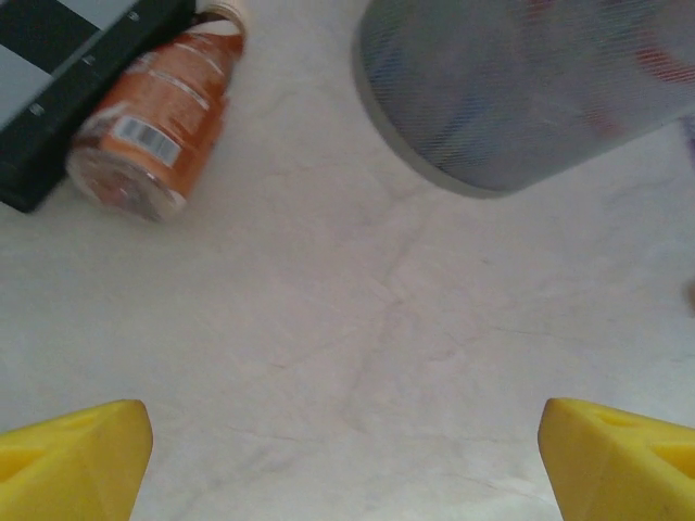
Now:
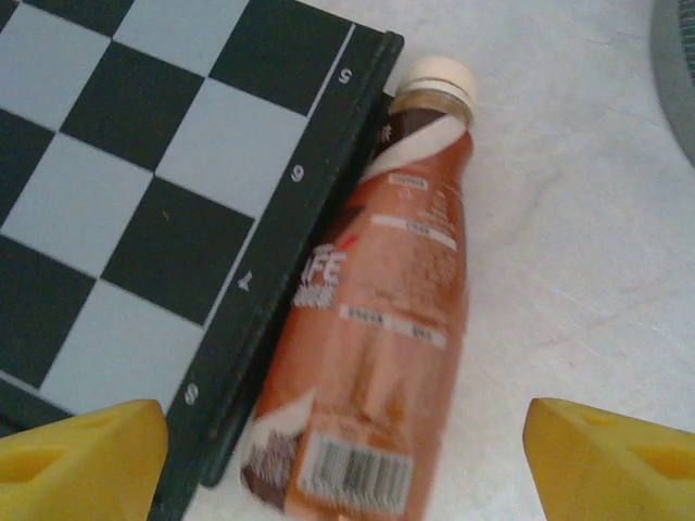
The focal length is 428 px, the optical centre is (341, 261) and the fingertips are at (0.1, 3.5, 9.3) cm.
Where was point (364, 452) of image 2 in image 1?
[153, 129]
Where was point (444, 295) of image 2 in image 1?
[211, 88]
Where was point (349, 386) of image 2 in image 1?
[149, 103]
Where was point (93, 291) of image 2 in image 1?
out of view
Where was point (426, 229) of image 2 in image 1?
[206, 57]
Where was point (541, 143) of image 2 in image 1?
[287, 73]
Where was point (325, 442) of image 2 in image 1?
[131, 120]
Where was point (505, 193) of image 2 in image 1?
[262, 93]
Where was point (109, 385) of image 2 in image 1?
out of view
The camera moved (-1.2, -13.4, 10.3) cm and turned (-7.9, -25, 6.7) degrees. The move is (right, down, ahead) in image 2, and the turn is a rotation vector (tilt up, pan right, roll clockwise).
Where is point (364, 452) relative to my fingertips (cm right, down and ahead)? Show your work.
In image 1: (153, 129)
Lens distortion: small
Corrected for the turn = (153, 129) rotated by (7.9, 25, -6.7) degrees = (330, 88)
Parallax in y = 88 - 452 = -364 px
Pixels from centre = 88 - 261 = -173 px
Depth = (focal length · move down - pixels from centre · move ahead) / parallax = (428 · (-13.4) - (-173) · 10.3) / (-364) = (-5735.2 - (-1781.9)) / (-364) = -3953.3 / (-364) = 10.9 cm
Right of the camera = (x - centre x) · depth / focal length = (364 - 341) · 10.9 / 428 = 0.6 cm
Down from the camera = (y - centre y) · depth / focal length = (452 - 261) · 10.9 / 428 = 4.9 cm
From the fingertips = (right, down, depth) - fingertips = (0.6, 4.9, 10.9) - (0.1, 3.5, 9.3) = (0.5, 1.4, 1.6) cm
If I closed now, would that point be between the fingertips? no
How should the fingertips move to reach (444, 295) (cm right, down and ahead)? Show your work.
In image 1: (211, 88)
Lens distortion: small
Corrected for the turn = (211, 88) rotated by (7.9, 25, -6.7) degrees = (376, 30)
Parallax in y = 30 - 295 = -265 px
Pixels from centre = 30 - 261 = -231 px
Depth = (focal length · move down - pixels from centre · move ahead) / parallax = (428 · (-13.4) - (-231) · 10.3) / (-265) = (-5735.2 - (-2379.3)) / (-265) = -3355.9 / (-265) = 12.7 cm
Right of the camera = (x - centre x) · depth / focal length = (444 - 341) · 12.7 / 428 = 3.1 cm
Down from the camera = (y - centre y) · depth / focal length = (295 - 261) · 12.7 / 428 = 1.0 cm
From the fingertips = (right, down, depth) - fingertips = (3.1, 1.0, 12.7) - (0.1, 3.5, 9.3) = (3.0, -2.5, 3.4) cm
If I closed now, would that point be between the fingertips? no
